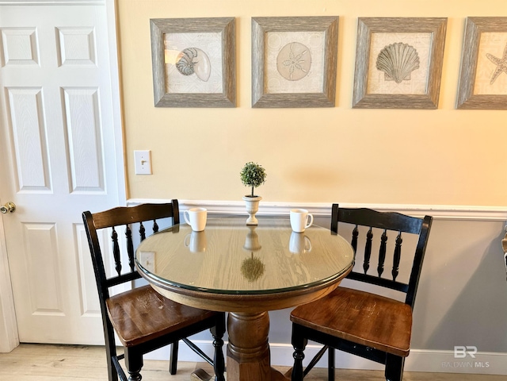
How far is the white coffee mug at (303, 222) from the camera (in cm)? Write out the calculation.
Edges: (289, 219), (313, 219)
True span ≈ 10.8 cm
Apparent span = 313 - 289 = 24 px
Focal length ≈ 330 px
Distance from the camera = focal length * true span / apparent span = 330 * 10.8 / 24 = 148.5 cm
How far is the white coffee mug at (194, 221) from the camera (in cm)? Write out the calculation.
Edges: (195, 207), (195, 232)
True span ≈ 11.2 cm
Apparent span = 232 - 207 = 25 px
Distance from the camera = focal length * true span / apparent span = 330 * 11.2 / 25 = 147.8 cm
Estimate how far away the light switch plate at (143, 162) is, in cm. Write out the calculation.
Edges: (142, 150), (142, 175)
True span ≈ 13.2 cm
Apparent span = 175 - 150 = 25 px
Distance from the camera = focal length * true span / apparent span = 330 * 13.2 / 25 = 174.2 cm
